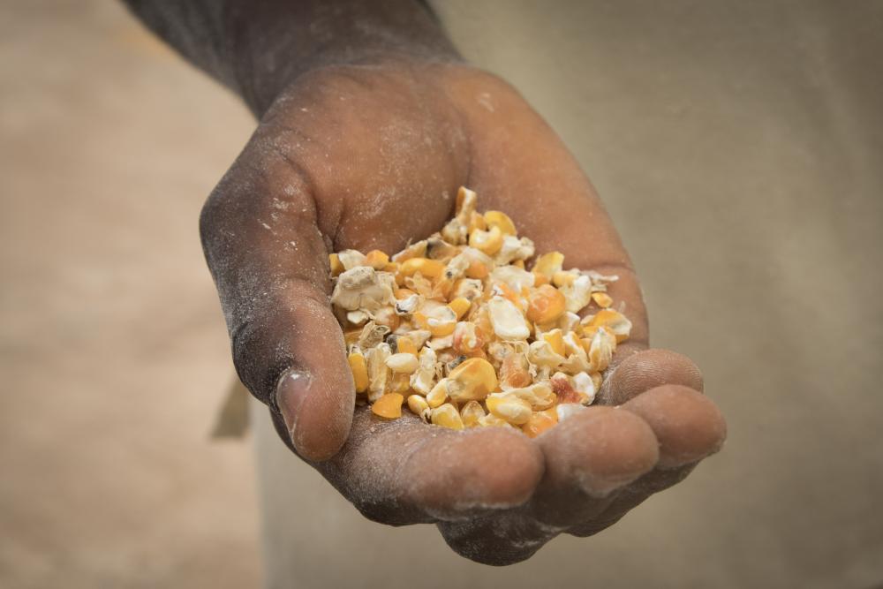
Let me know the depth of the yellow corn kernel at (471, 380). (Unit: mm) No need to be exact. Format: JSON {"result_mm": 289}
what depth is the surface at (656, 289) at
(Unit: mm) No need to be exact. Format: JSON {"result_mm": 397}
Checking: how far is the surface at (558, 56) from my camera right now? (Unit: mm) No need to be exact. Format: JSON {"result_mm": 379}
Tell which is farther away: the surface at (430, 471) or the surface at (353, 305). Format: JSON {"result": "surface at (353, 305)"}
Between the yellow corn kernel at (471, 380) and the surface at (656, 289), what's the distance? (Unit: mm) No need to be exact. Format: JSON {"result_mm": 123}
